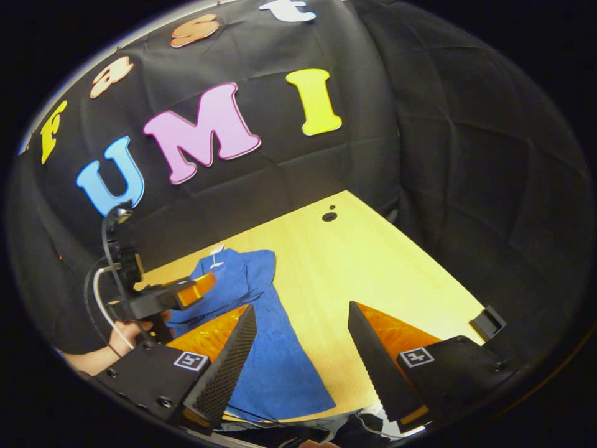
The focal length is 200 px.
**Under 10 cm from the camera, the shirt at <275, 367>? Answer yes or no.**
no

**Depth check: which is nearer the camera, the table at <368, 274> or the point at <415, 108>?**
the table at <368, 274>

**Check: the point at <329, 127> nearer than 48 cm to camera? Answer yes or no.**
no

**Using depth, how far is the table at <368, 274> from the shirt at <275, 367> in cm?**
29.6 cm

